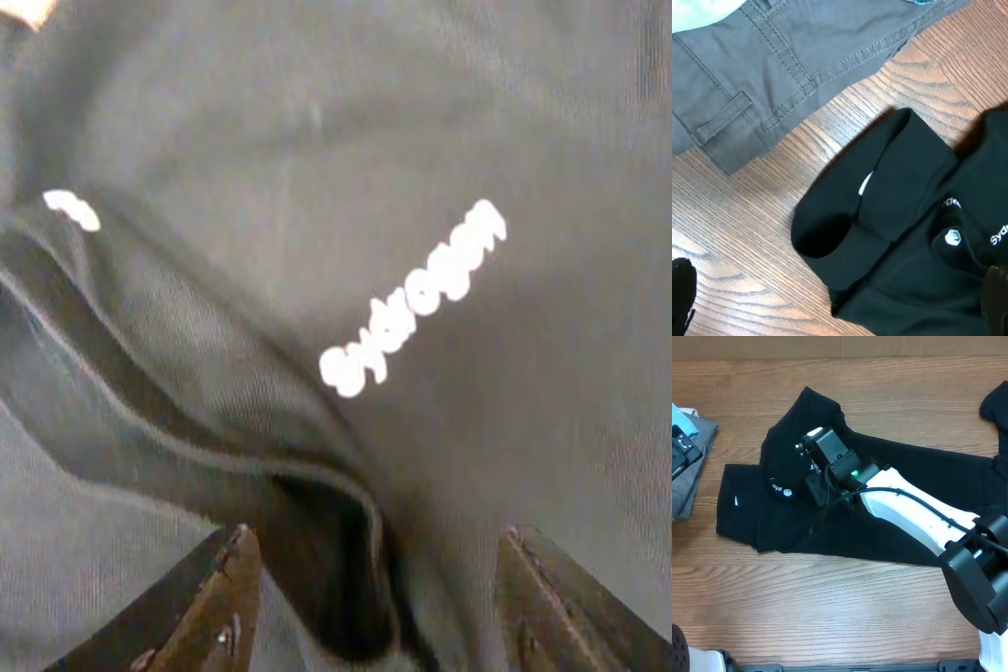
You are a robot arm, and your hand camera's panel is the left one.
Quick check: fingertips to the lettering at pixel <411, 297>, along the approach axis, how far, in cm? 8.2 cm.
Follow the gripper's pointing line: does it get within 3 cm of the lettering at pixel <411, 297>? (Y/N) Y.
